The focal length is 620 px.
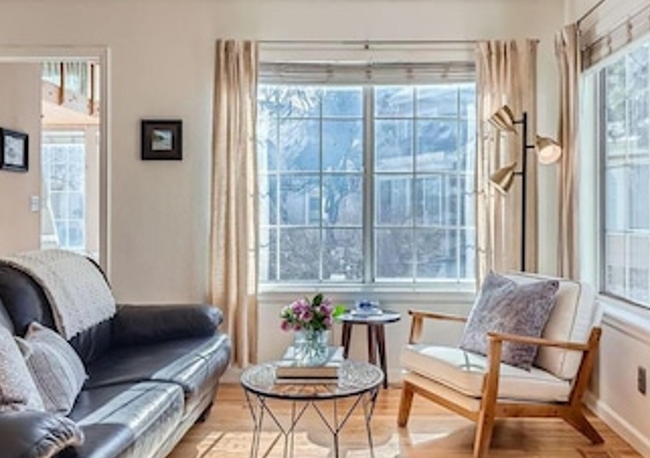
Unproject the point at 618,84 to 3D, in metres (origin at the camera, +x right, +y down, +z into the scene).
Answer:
(1.66, -0.82, 3.37)

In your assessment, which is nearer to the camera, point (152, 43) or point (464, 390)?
point (464, 390)

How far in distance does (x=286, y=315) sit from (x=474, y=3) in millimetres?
2521

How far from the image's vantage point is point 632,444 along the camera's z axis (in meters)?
2.92

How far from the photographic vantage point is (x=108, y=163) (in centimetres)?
419

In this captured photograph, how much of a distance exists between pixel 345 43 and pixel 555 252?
6.44 ft

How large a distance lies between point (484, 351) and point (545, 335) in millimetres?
334

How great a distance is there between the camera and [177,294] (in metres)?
4.20

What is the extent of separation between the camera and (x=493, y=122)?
380 cm

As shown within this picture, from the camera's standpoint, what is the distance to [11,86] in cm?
488

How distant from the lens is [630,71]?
10.5ft

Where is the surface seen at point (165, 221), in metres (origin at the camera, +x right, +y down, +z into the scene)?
(-1.06, -0.05, 4.20)

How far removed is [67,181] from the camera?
6.82m

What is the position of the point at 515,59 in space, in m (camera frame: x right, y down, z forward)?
(1.24, -1.10, 3.91)

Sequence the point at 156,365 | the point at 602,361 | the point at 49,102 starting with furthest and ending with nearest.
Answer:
the point at 49,102
the point at 602,361
the point at 156,365

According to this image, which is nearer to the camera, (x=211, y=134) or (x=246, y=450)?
(x=246, y=450)

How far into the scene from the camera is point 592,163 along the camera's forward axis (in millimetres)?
3673

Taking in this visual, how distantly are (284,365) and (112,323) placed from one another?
4.37 ft

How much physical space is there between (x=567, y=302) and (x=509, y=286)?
0.34 metres

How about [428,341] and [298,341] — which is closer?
[298,341]

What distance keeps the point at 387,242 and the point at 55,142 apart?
4427mm

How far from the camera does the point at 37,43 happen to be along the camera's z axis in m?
4.26

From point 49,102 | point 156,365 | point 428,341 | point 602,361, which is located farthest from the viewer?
point 49,102
